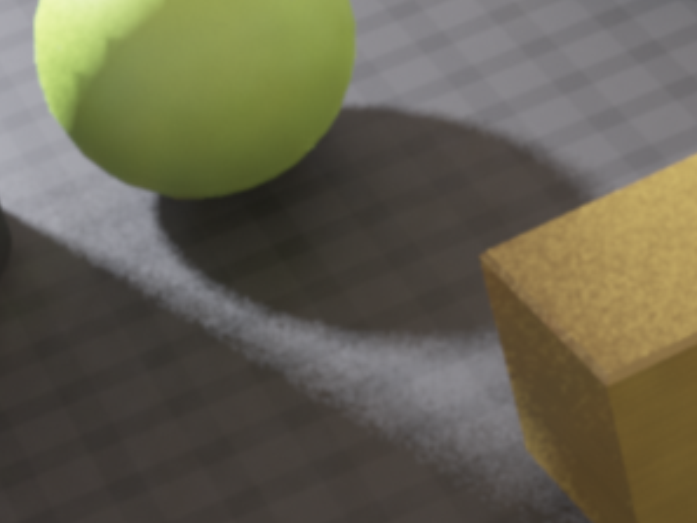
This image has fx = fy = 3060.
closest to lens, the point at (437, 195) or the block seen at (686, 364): the block seen at (686, 364)
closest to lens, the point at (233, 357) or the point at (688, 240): the point at (688, 240)
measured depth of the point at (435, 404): 638 millimeters
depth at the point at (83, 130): 695 millimeters
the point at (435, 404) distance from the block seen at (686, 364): 95 millimeters
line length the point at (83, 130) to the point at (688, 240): 174 millimeters
